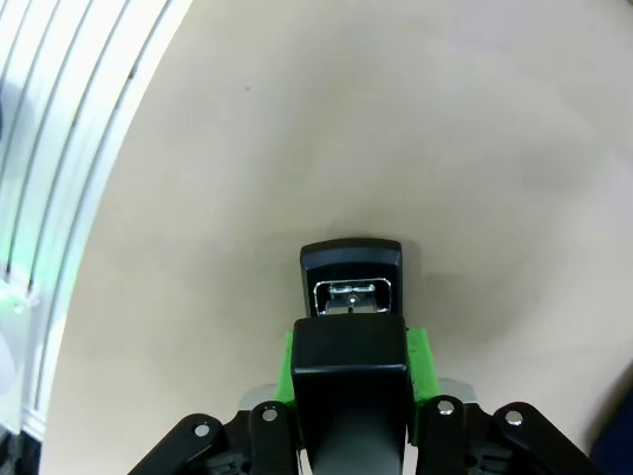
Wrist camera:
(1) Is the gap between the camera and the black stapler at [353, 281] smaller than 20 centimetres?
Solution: Yes.
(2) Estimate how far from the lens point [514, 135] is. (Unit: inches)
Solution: 4.9
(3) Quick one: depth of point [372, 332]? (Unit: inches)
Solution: 3.9
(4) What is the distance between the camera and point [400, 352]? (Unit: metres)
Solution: 0.095
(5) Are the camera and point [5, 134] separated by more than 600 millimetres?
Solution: No.
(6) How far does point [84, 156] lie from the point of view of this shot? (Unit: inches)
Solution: 11.6
